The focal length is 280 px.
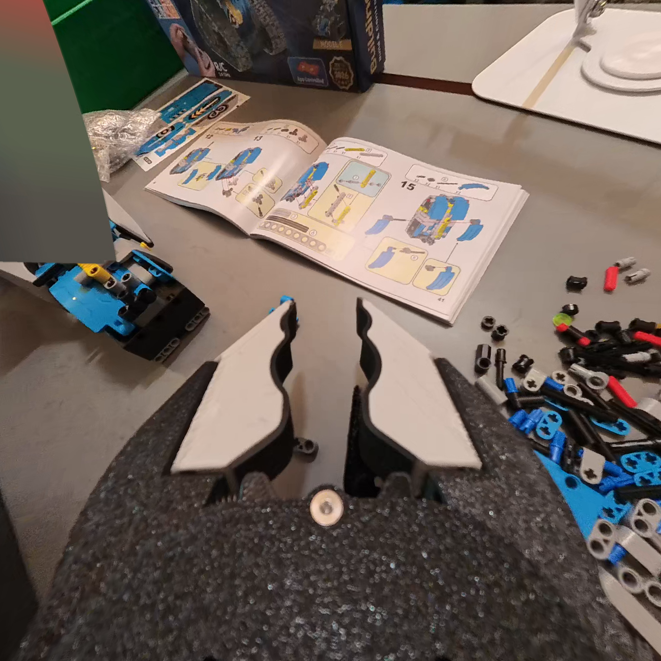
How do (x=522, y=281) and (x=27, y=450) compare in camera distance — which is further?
(x=27, y=450)

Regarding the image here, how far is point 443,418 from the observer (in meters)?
0.073

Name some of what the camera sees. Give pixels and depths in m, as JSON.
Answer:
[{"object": "tabletop", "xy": [464, 118], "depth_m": 0.259}]

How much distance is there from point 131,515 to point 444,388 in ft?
0.262

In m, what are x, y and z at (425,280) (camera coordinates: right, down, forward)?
(0.065, -0.035, 0.191)

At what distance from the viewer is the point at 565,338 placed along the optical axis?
0.159 m

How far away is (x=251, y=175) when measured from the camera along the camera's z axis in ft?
0.851

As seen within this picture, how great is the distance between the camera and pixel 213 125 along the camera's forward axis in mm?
351

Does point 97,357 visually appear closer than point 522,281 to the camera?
No

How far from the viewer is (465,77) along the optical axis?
0.286m

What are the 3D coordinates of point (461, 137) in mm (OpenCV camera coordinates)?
(118, -173, 249)

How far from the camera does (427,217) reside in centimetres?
21.4

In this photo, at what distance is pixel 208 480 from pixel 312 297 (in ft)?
0.528

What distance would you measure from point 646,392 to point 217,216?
1.098ft

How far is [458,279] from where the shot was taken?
0.610ft

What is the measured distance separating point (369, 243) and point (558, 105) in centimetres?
20.7

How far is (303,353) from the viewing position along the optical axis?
0.190 meters

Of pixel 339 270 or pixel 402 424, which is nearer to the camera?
pixel 402 424
